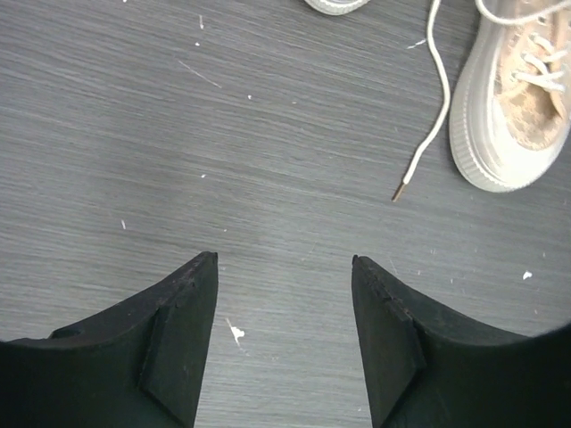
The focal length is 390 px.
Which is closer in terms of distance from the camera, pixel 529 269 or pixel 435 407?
pixel 435 407

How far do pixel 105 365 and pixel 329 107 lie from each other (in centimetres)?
29.1

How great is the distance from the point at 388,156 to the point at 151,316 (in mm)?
282

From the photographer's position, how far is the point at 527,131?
1.001 feet

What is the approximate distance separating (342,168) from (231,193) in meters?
0.094

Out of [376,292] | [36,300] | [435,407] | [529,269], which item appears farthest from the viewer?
[529,269]

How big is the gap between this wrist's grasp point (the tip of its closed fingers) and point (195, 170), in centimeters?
17.3

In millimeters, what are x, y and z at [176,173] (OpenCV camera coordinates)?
(-84, -31, 297)

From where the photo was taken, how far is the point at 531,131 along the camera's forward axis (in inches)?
12.04

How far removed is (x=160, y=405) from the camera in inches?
3.27

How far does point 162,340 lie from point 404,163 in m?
0.291

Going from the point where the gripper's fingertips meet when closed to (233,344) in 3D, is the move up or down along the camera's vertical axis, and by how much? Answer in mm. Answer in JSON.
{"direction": "down", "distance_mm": 86}

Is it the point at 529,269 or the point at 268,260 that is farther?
the point at 529,269

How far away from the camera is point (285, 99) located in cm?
31.2

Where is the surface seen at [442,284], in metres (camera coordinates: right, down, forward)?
(0.142, 0.064, 0.345)

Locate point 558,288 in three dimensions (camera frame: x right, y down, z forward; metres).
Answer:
(0.268, 0.073, 0.371)

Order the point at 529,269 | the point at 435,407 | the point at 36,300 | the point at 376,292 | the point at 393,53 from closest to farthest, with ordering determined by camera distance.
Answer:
the point at 435,407, the point at 376,292, the point at 36,300, the point at 393,53, the point at 529,269

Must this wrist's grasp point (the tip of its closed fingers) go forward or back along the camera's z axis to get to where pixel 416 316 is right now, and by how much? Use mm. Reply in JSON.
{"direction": "back", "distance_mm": 65}

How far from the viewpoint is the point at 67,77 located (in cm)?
27.9

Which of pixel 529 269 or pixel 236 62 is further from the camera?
pixel 529 269

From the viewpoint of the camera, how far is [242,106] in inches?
12.03

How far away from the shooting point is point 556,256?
0.370m

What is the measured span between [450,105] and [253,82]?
17.7 centimetres

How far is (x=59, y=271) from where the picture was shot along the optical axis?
282 mm

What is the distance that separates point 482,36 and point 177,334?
351mm

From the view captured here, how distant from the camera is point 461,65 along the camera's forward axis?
0.343 meters

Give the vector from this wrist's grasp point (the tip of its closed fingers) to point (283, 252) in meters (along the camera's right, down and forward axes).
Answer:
(-0.001, 0.013, 0.166)
